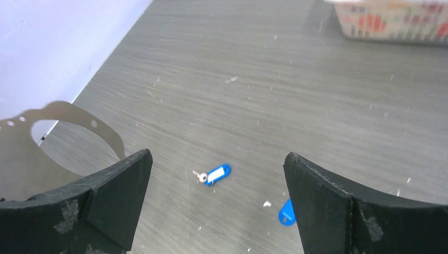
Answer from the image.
Distance from the claw tips to the basket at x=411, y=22 is estimated at 34 cm.
